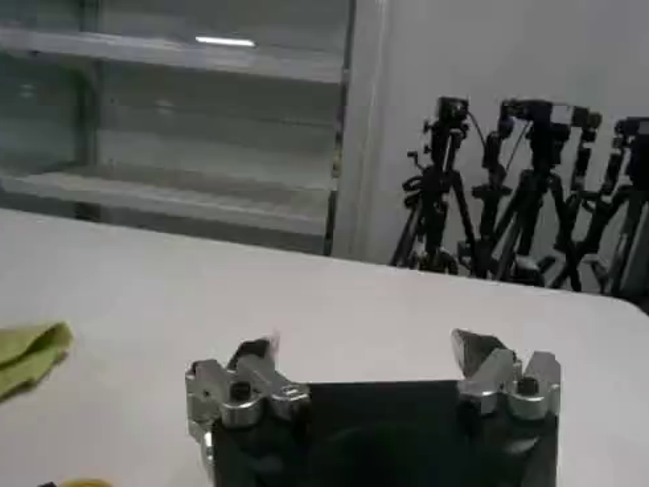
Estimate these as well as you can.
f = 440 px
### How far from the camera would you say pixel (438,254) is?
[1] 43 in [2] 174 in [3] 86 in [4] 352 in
[1] 43 in

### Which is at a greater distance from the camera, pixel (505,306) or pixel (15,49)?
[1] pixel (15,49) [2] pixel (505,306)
[1] pixel (15,49)

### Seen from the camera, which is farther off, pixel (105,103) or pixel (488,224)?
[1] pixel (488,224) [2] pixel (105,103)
[2] pixel (105,103)

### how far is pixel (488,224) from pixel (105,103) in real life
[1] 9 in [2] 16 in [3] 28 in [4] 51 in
[4] 51 in

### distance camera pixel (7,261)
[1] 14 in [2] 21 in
[2] 21 in

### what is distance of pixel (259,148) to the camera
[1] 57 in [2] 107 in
[1] 57 in

